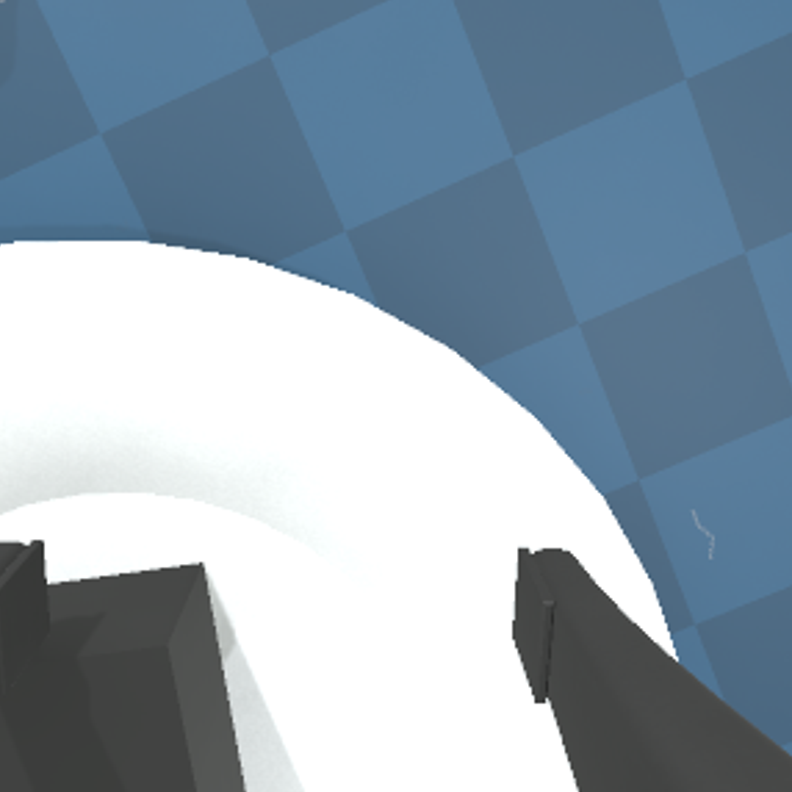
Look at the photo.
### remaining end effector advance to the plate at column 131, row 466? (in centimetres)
Looks like 2.5 cm.

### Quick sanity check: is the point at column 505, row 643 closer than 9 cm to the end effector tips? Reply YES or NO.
YES.

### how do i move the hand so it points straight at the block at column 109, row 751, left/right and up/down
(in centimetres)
Correction is 2.6 cm to the left and 2.3 cm down.

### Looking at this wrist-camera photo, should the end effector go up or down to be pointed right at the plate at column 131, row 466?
Shift up.

